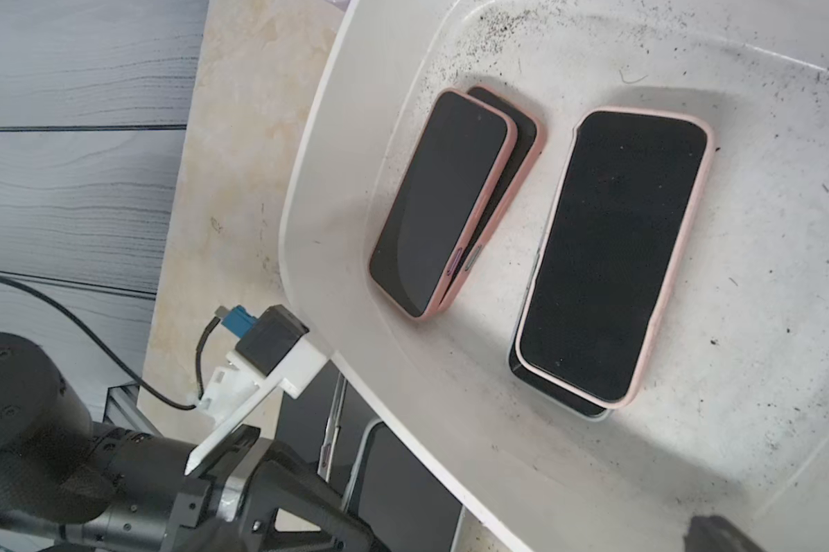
- Shift the hand to face the pink-cased phone near x=635, y=110: how much over and up or down? Give it in cm.
= right: 8.8, up: 4.0
- How much does the wrist need to advance for the fingertips to be even with the pink-cased phone near x=635, y=110? Give it in cm. Digits only.
= 19.5
